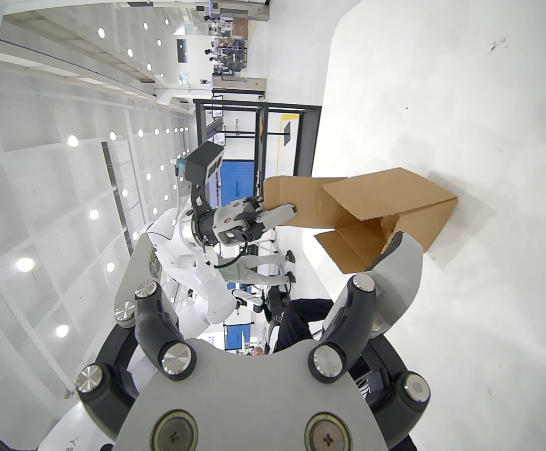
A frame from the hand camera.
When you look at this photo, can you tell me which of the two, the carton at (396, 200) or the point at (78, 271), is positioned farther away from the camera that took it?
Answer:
the point at (78, 271)
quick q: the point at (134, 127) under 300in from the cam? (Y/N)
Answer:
Y
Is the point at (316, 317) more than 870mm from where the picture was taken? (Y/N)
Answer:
Y
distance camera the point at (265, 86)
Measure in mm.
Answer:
3532mm
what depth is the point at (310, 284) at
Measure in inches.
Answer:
85.5in
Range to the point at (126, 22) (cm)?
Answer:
382.9cm
